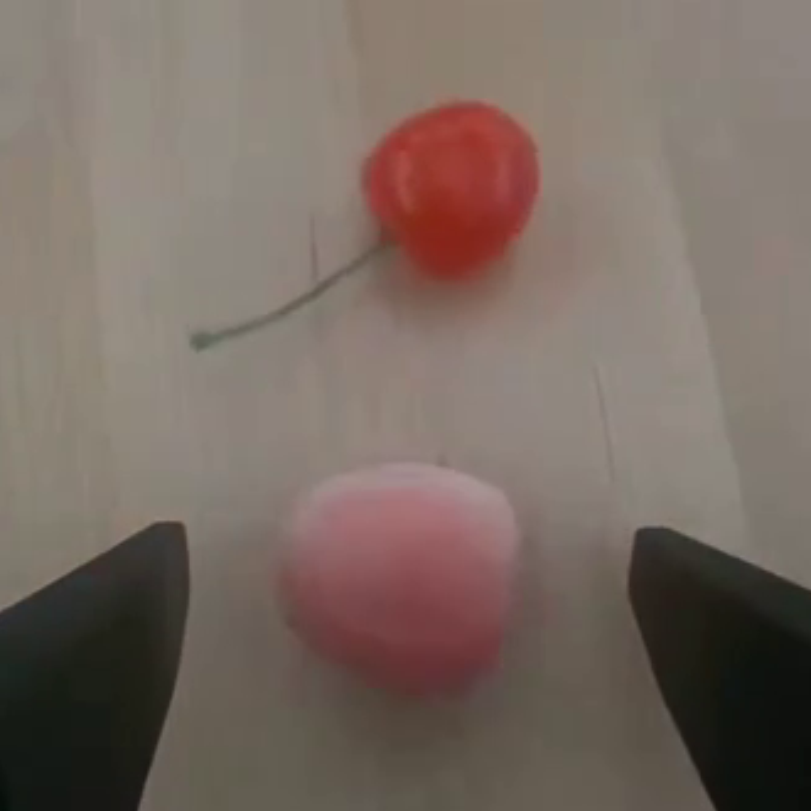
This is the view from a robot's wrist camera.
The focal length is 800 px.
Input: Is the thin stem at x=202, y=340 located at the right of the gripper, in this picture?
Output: nope
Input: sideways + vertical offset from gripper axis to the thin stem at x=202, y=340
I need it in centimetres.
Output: left by 3.5 cm and up by 2.6 cm
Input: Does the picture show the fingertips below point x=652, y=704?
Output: nope
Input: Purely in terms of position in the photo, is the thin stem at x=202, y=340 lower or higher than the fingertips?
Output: higher
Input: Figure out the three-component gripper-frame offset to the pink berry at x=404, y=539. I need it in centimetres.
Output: left by 0.4 cm, up by 0.9 cm and back by 0.6 cm
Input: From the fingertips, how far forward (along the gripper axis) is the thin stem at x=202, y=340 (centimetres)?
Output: 3.2 cm
